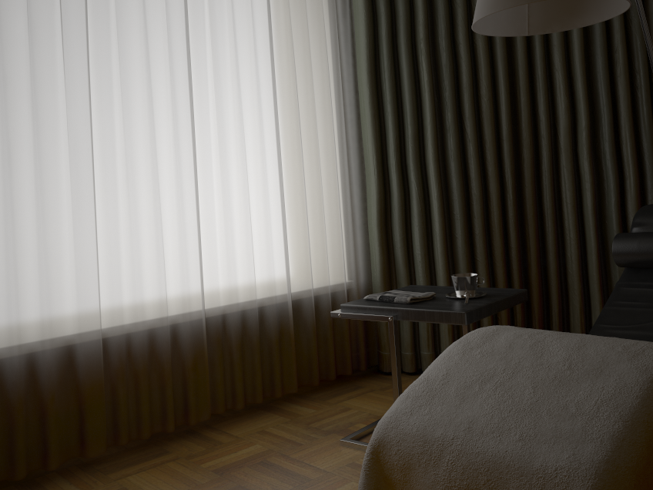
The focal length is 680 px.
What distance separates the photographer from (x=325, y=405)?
3089 millimetres

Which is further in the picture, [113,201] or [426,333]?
[426,333]

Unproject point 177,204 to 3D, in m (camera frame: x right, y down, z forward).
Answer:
(-0.61, -0.17, 2.76)

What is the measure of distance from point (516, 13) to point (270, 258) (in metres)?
1.48

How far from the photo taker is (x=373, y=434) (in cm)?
175

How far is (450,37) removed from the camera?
11.0 feet

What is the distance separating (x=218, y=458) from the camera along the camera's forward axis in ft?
8.36

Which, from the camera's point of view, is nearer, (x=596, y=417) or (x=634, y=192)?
(x=596, y=417)

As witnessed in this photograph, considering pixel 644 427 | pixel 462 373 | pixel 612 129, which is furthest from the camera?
pixel 612 129

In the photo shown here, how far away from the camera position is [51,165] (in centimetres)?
244

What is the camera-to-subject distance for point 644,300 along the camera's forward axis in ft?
8.15

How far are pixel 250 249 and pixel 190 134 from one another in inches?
22.4

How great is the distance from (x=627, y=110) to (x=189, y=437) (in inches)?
99.9

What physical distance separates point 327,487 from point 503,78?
214 cm

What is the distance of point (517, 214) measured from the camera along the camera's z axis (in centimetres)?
343

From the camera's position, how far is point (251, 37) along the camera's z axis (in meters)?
3.02

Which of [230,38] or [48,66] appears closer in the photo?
[48,66]

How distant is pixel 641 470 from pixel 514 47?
2.47 metres

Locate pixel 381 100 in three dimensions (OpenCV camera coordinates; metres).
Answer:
(0.28, -0.74, 3.45)

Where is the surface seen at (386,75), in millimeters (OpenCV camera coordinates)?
(304, -848, 3360)

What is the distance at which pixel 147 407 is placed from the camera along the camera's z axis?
2.69m

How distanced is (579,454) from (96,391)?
69.4 inches

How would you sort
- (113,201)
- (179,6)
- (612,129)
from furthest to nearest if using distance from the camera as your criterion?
(612,129) > (179,6) > (113,201)
